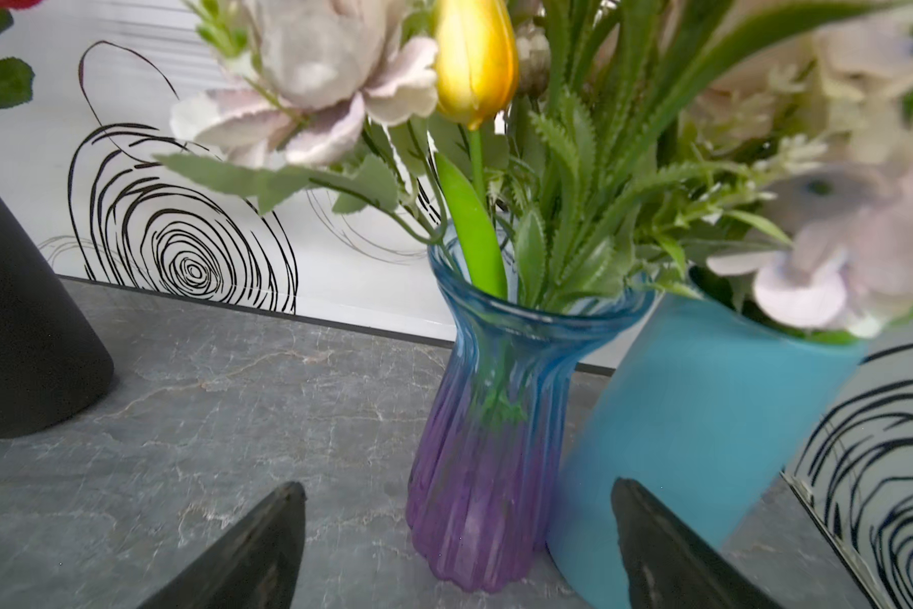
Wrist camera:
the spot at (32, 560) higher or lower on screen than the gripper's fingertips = Lower.
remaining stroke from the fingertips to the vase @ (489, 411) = 8 centimetres.
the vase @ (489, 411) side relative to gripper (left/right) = Right.
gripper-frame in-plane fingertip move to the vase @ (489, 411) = Right by 1 centimetre and down by 4 centimetres.
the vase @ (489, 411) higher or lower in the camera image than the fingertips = Higher.
